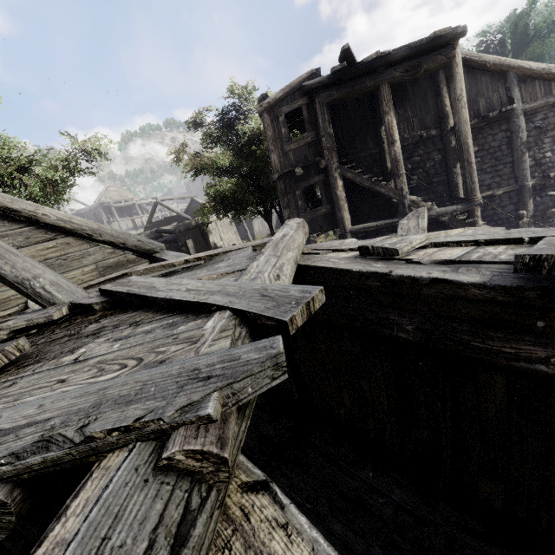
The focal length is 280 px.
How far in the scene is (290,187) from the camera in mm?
11523

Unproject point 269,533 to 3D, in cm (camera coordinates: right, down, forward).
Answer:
(-3, 83, 90)

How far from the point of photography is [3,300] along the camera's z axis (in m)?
5.41

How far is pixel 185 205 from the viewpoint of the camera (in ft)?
191

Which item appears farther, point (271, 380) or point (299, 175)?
point (299, 175)

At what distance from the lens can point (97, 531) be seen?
69 cm

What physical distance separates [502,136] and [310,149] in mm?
7775

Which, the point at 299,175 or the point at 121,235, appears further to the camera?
the point at 299,175

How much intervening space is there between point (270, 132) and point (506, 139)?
9528 mm

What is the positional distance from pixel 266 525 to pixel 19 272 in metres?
4.34

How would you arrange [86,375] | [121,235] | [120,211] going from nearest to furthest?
1. [86,375]
2. [121,235]
3. [120,211]

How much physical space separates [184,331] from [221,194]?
16.1m

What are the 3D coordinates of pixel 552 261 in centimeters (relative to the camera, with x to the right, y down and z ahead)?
(164, -10, 166)

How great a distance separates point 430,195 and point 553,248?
1180 cm

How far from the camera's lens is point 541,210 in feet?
38.0

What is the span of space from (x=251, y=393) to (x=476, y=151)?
573 inches

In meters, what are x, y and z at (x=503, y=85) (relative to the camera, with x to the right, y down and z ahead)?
(8.75, -7.44, 10.75)

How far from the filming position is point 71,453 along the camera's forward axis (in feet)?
2.94

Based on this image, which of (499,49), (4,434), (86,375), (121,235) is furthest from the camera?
(499,49)

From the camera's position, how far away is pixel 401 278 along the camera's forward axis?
8.61ft

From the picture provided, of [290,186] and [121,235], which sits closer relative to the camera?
[121,235]

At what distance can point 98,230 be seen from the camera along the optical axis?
626 cm

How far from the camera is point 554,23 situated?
80.7 feet
